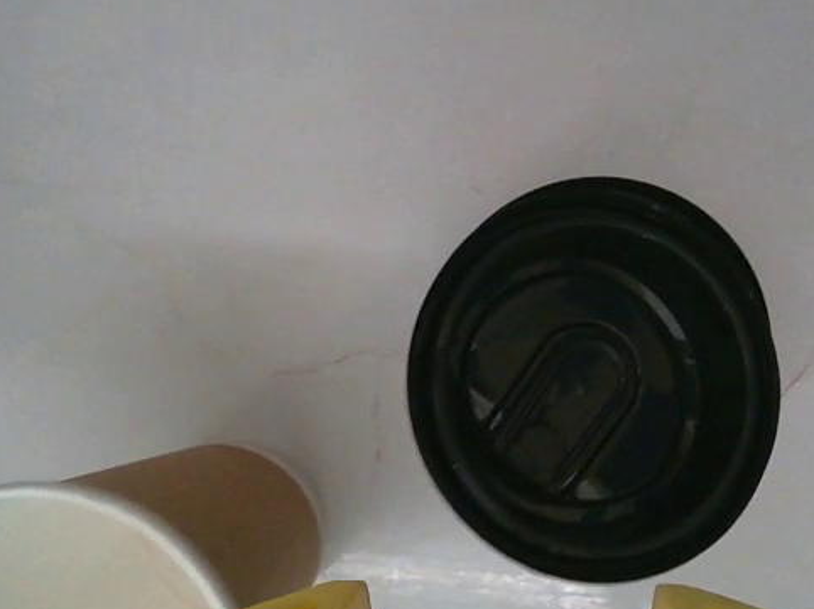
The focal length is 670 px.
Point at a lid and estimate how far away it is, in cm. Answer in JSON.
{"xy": [595, 385], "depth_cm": 18.7}
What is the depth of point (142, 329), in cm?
22.3
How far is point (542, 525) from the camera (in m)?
0.156
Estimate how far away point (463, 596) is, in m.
0.230
